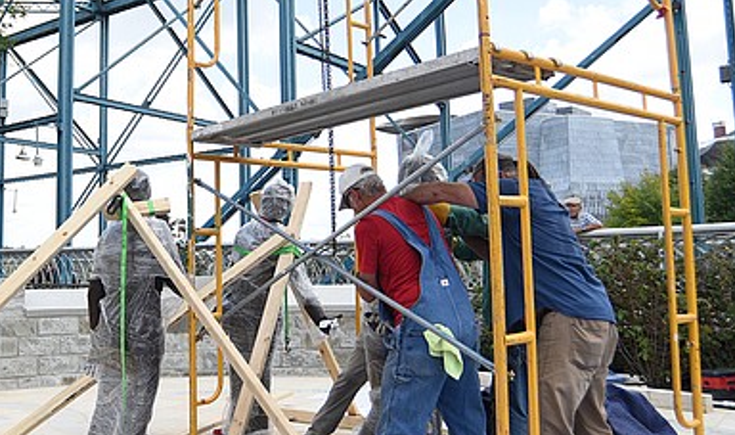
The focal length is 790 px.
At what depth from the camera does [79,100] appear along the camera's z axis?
14.7 meters

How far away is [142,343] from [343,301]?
5.05 metres

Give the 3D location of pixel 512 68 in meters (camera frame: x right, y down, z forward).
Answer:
(0.58, -0.62, 3.43)

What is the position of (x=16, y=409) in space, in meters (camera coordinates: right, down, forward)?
(-3.38, 1.86, 7.30)

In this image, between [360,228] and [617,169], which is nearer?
[360,228]

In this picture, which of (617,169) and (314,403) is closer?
(314,403)

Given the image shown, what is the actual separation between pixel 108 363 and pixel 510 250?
95.2 inches

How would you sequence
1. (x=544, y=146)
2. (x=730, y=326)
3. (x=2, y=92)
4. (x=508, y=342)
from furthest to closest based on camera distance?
(x=544, y=146)
(x=2, y=92)
(x=730, y=326)
(x=508, y=342)

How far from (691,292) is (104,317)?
3185mm

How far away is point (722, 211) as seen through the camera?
108 ft

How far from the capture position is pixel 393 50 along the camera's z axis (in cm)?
1171

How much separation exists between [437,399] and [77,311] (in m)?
6.25

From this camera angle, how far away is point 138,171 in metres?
4.72

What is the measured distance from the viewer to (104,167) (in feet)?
54.9

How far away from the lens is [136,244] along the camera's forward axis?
4.59m

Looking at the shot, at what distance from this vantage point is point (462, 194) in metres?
3.59

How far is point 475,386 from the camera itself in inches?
147

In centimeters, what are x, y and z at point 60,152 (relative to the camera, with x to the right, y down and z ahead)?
(-512, -108, 1261)

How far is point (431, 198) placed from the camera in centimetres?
365

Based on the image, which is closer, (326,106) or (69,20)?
(326,106)

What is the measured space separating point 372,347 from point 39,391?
5.62 metres

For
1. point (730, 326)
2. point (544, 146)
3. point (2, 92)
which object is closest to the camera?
point (730, 326)

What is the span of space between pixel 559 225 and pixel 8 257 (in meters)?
11.7
